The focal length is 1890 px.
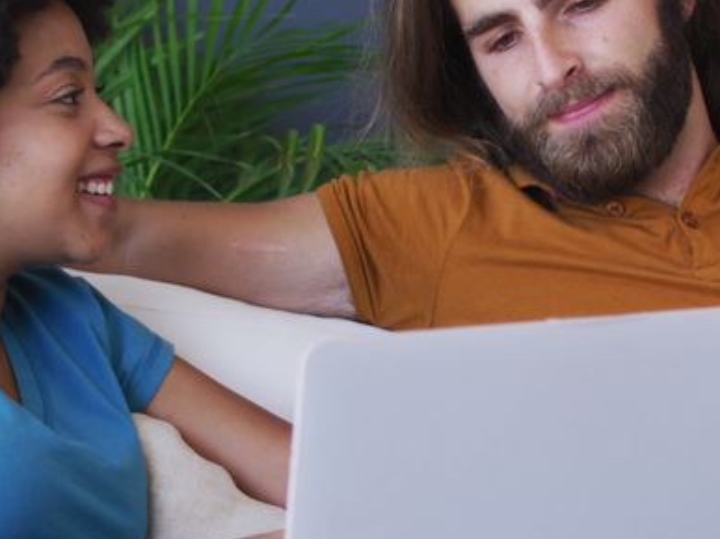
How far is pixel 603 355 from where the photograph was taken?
1090 millimetres

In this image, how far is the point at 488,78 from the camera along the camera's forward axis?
6.56ft

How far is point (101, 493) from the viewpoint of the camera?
147 cm

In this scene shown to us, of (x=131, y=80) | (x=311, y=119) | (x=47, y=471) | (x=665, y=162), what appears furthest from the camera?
(x=311, y=119)

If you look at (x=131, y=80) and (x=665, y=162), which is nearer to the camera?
(x=665, y=162)

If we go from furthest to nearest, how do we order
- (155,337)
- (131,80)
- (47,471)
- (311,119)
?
(311,119) > (131,80) > (155,337) > (47,471)

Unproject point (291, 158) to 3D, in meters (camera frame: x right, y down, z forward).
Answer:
(-0.09, -0.14, 2.49)

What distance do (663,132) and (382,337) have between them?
3.11ft

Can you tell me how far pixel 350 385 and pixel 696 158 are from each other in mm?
1064

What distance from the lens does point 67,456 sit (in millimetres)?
1417

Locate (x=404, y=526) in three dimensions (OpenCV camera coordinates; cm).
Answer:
(3, 14, 106)

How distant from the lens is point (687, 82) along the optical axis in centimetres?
200

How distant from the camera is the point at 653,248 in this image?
1868 mm

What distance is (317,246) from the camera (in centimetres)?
192

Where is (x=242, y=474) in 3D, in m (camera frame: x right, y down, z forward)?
(-0.10, 0.18, 1.67)

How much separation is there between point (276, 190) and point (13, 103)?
1127mm

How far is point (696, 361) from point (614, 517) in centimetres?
11

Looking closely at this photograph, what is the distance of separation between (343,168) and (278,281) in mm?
585

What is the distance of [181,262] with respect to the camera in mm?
1886

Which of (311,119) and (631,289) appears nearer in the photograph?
(631,289)

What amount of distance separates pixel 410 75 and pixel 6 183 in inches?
29.9

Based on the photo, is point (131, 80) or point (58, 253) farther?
point (131, 80)

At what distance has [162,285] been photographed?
190 centimetres
